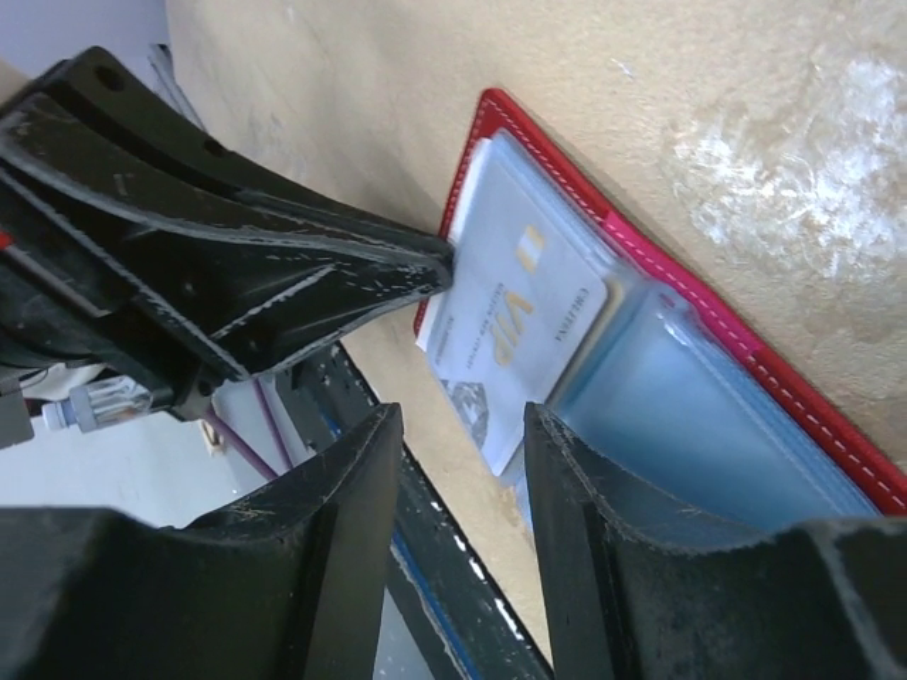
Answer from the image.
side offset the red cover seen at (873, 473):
Right 7.2 cm
